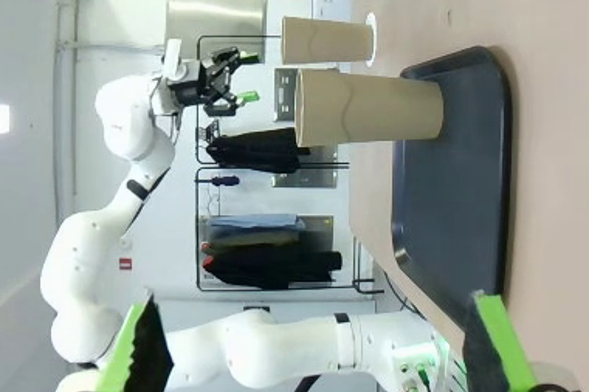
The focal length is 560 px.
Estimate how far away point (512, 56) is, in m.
0.439
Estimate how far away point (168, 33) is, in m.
4.139
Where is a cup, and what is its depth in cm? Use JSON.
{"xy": [340, 107], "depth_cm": 58.0}
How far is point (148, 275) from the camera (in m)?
4.206
